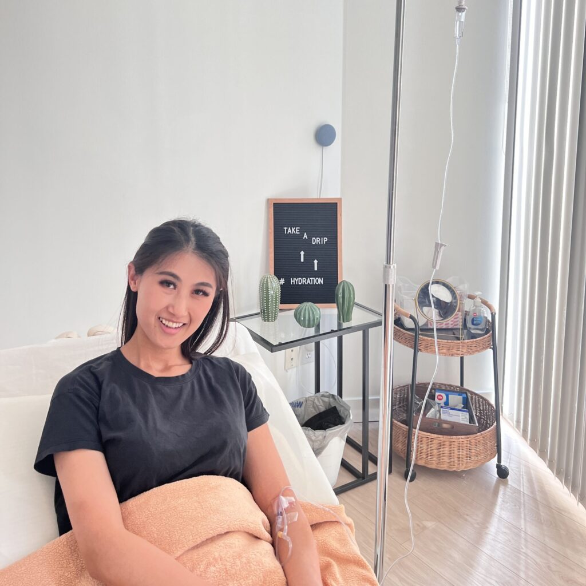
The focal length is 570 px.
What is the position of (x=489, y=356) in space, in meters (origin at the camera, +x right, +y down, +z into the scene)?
(0.88, 0.29, 2.56)

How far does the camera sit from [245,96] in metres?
1.96

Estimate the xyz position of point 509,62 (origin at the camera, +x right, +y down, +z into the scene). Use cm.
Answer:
(86, -92, 225)

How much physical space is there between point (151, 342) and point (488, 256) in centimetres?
179

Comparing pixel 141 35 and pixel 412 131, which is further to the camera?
pixel 412 131

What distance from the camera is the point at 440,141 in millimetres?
2309

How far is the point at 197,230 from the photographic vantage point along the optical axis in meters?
1.09

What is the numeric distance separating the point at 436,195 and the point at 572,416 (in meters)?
1.00

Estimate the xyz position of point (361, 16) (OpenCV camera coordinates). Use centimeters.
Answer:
(26, -103, 212)

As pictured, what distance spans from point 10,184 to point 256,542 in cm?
121

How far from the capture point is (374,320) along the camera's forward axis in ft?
6.58

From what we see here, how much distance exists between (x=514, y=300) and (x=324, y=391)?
86cm

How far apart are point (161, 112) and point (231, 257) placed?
552 millimetres

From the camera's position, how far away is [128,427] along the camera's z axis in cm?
97

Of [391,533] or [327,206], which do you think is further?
[327,206]

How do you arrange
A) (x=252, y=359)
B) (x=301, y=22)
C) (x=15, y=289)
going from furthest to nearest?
(x=301, y=22)
(x=15, y=289)
(x=252, y=359)

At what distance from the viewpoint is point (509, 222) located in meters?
2.34

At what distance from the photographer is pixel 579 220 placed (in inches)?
68.9

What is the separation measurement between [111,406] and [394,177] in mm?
658

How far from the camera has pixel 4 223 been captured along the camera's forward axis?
1.60 metres

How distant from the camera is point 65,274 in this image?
1.72 m

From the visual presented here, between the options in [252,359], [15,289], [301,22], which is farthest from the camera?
[301,22]

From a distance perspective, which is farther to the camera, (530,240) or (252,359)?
(530,240)
